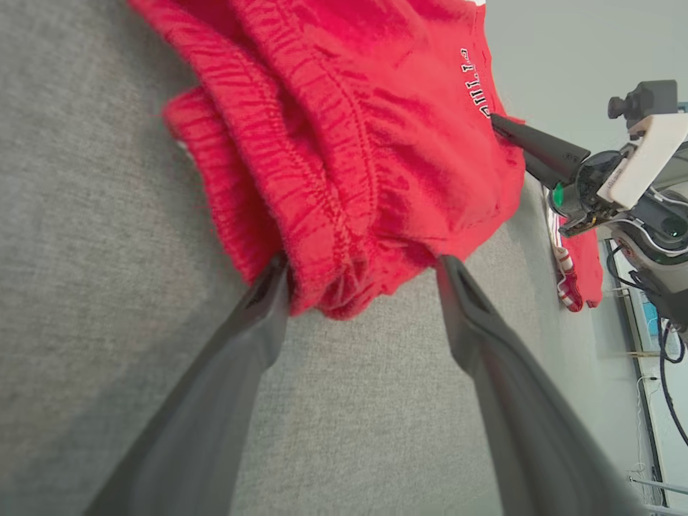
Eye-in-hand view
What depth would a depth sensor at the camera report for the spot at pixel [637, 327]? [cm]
roughly 262.4 cm
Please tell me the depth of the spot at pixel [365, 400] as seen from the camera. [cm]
roughly 14.2 cm
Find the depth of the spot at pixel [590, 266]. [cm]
roughly 41.1 cm
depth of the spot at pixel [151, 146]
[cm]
roughly 9.1 cm
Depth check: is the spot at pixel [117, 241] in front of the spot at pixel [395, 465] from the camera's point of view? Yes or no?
yes
